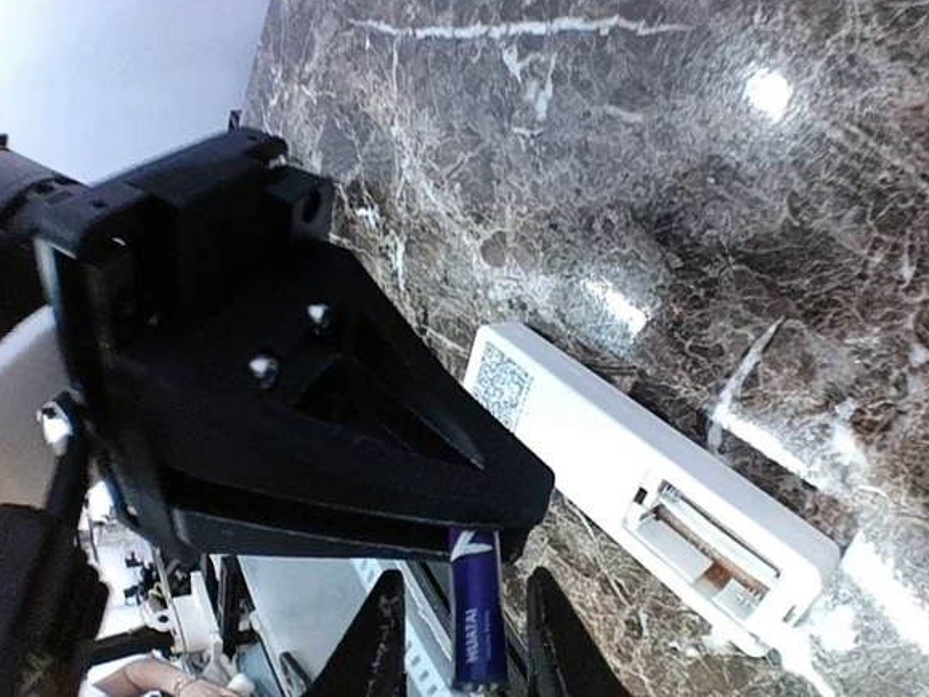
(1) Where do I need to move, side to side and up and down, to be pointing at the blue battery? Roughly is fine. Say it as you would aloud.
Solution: Right three millimetres and down one millimetre.
